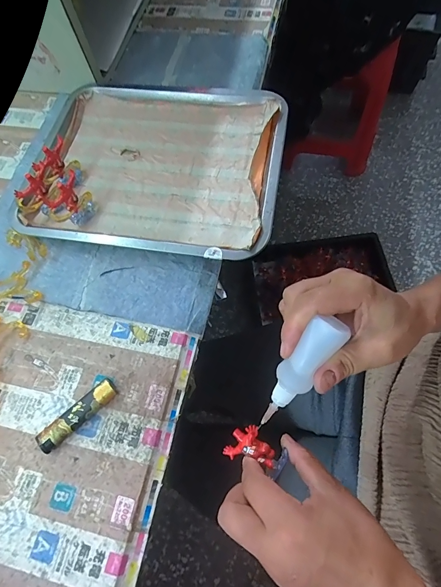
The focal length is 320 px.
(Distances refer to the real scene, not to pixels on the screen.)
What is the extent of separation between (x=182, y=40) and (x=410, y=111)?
120.9cm

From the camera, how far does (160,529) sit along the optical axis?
2.786 ft

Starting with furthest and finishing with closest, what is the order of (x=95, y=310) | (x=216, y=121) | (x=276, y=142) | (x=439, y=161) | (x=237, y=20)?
(x=439, y=161)
(x=237, y=20)
(x=216, y=121)
(x=276, y=142)
(x=95, y=310)

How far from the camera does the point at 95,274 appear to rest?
365 mm

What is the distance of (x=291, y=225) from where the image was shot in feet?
3.88

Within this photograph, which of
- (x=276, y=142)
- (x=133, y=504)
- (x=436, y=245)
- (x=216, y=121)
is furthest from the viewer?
(x=436, y=245)

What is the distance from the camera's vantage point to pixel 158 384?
1.029 feet

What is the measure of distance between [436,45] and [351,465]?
1.61 meters

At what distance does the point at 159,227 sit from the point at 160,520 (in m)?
0.83

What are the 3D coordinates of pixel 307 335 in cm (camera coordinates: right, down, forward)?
(6.0, 2.9, 22.4)

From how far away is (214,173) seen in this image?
0.41 m

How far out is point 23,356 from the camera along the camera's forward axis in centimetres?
33.3

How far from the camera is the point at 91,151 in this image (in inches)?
17.35

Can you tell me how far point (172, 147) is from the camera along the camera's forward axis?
0.43m

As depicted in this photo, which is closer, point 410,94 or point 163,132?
point 163,132

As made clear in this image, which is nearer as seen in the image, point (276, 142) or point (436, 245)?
point (276, 142)

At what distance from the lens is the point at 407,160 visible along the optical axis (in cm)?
125.0

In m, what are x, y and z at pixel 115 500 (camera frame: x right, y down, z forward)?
(-0.090, 0.177, 0.277)

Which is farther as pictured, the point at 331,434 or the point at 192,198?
the point at 331,434

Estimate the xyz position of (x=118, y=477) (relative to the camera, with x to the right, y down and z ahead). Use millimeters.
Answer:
(-89, 161, 283)

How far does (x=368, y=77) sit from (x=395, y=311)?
44.29 inches

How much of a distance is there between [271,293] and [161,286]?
0.73 m

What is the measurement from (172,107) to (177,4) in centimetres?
28.5
